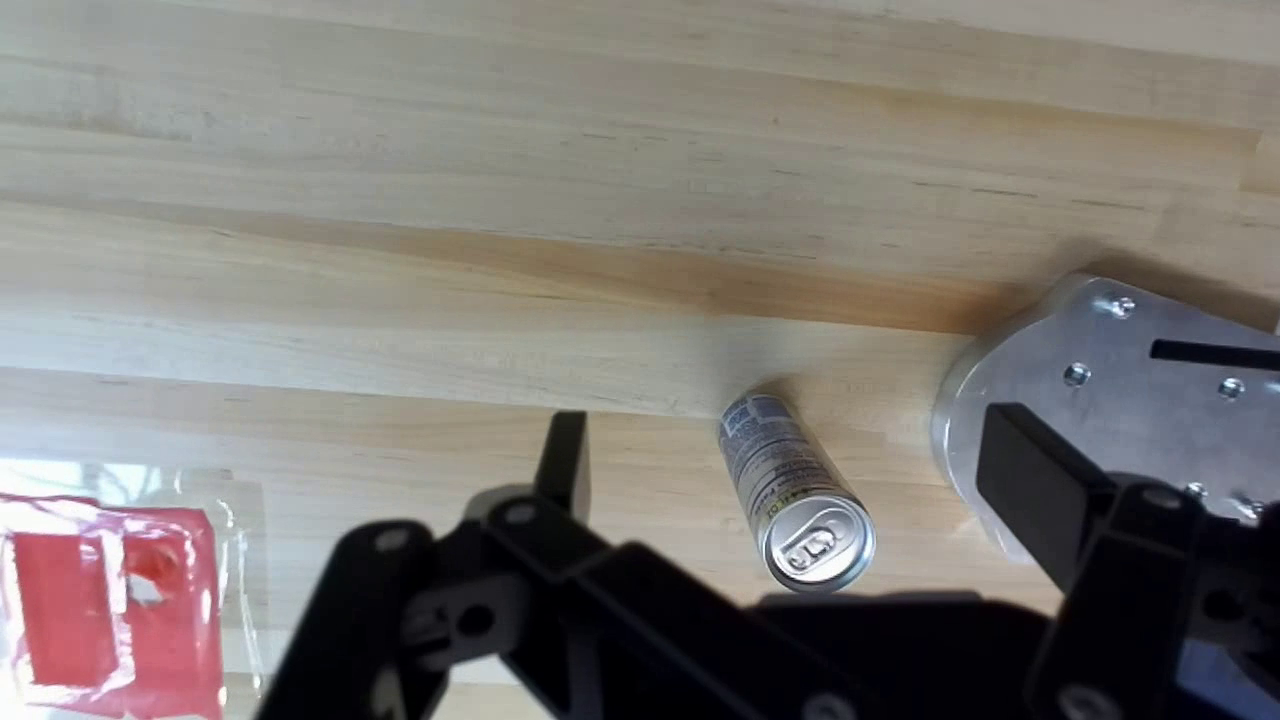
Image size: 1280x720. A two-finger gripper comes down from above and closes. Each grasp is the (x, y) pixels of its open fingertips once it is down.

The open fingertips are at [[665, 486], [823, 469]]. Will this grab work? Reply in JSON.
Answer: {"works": false, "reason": "finger_hits_object"}

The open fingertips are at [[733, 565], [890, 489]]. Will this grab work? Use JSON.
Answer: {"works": true}

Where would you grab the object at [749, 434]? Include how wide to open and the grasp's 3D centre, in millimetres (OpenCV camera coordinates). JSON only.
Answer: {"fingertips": [[732, 542], [868, 473]], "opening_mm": 75, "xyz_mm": [76, 72, 363]}

